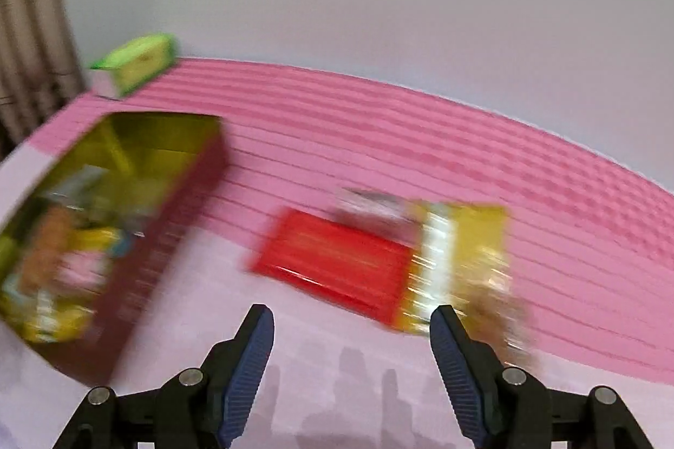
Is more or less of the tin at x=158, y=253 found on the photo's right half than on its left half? less
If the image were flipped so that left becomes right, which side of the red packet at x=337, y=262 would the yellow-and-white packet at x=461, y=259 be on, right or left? left
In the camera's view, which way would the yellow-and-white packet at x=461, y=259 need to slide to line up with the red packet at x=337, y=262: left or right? left
